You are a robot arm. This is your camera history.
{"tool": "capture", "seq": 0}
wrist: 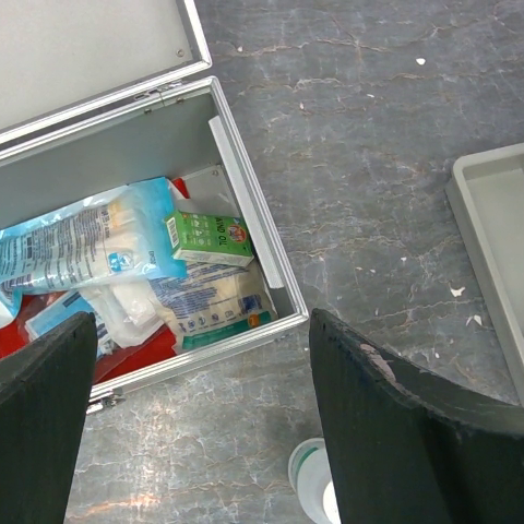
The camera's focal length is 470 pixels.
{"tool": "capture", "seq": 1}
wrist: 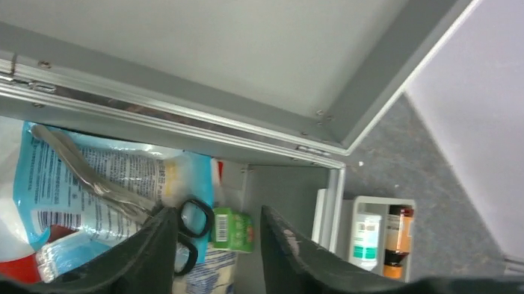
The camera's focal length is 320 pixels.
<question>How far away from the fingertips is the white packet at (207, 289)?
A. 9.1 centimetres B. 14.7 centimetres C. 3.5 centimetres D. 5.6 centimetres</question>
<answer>B</answer>
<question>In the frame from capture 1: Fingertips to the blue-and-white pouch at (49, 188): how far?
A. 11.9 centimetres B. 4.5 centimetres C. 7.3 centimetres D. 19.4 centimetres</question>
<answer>A</answer>
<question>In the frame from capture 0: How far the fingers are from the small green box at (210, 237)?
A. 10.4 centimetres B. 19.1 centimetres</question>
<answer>B</answer>
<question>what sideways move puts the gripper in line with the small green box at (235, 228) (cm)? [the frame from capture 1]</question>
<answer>1.4 centimetres right</answer>
